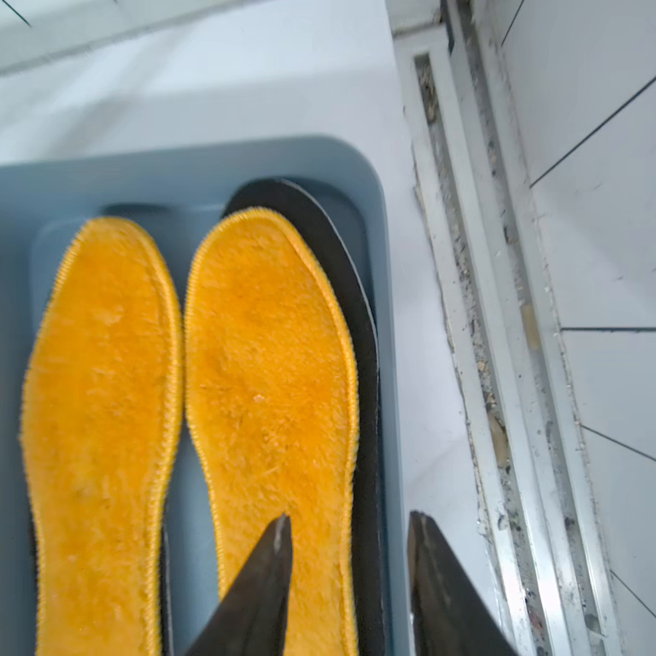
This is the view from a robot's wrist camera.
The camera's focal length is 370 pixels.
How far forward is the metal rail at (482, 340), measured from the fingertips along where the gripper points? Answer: About 4 inches, forward only.
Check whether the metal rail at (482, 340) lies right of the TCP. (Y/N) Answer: Y
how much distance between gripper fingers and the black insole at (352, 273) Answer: roughly 4 inches
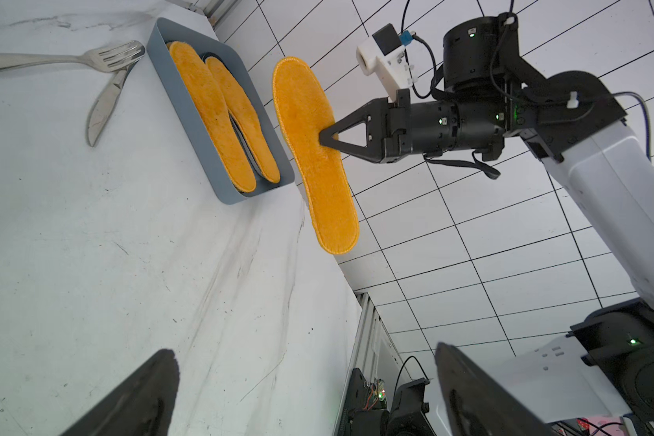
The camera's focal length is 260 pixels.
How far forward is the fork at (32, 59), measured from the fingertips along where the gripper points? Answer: About 9 inches, forward only.
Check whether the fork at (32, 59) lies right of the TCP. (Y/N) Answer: N
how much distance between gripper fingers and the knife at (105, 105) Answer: roughly 13 inches
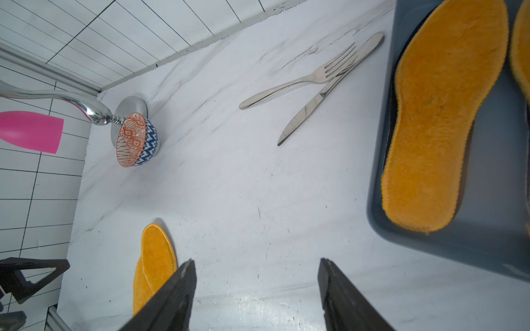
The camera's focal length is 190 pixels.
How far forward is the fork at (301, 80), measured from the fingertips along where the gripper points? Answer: About 10 inches, forward only.
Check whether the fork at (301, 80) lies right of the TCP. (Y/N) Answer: Y
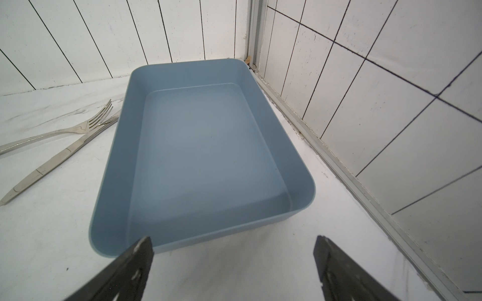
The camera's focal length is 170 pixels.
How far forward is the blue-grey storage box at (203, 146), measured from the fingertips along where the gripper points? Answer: About 6 inches, forward only.
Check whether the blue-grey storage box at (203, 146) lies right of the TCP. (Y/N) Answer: N
